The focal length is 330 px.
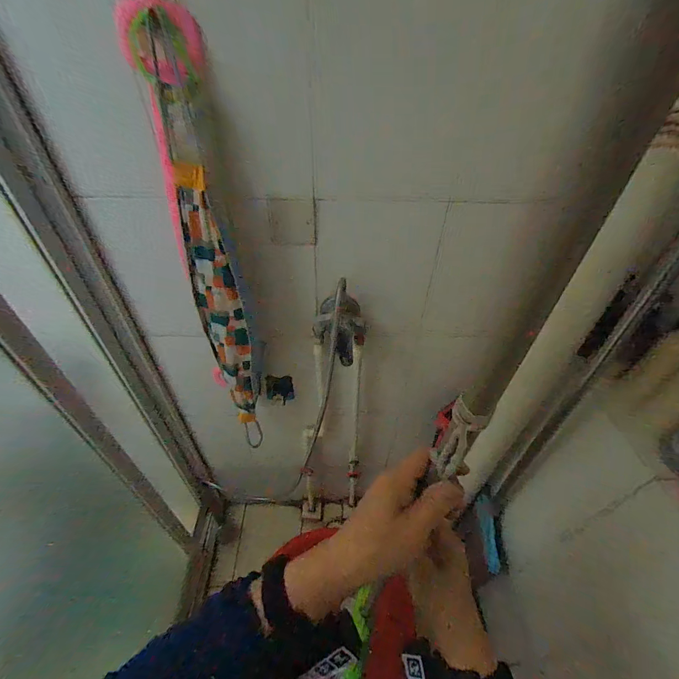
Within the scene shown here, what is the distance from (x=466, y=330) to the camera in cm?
87.1

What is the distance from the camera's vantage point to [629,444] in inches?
24.97

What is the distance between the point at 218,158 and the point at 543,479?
3.284ft

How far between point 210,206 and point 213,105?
0.449 feet

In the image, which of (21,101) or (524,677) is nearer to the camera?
(21,101)

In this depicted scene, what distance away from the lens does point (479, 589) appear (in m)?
1.017

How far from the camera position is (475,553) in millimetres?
1069

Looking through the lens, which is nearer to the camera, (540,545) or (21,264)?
(21,264)

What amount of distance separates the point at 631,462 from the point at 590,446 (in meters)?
0.091

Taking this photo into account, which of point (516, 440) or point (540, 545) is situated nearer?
point (540, 545)

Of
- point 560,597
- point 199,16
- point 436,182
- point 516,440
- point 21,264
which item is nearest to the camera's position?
point 199,16

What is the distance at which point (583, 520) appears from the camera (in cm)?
71.4

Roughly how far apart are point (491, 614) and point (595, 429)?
665mm

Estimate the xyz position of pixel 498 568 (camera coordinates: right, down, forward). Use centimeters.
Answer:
(46.5, 67.0, 96.3)

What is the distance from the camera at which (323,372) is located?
2.564ft

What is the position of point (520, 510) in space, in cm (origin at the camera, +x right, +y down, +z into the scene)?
(49.3, 46.6, 89.7)

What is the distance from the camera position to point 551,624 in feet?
2.465

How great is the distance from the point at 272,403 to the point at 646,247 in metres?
0.886

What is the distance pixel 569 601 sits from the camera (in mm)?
728

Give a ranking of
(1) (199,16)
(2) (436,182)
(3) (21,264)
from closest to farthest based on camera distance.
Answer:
(1) (199,16)
(3) (21,264)
(2) (436,182)

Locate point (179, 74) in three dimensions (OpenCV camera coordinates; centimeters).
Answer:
(-21.5, -35.6, 44.2)

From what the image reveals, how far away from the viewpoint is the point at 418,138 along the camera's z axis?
2.032 feet

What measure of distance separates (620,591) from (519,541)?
0.916 ft
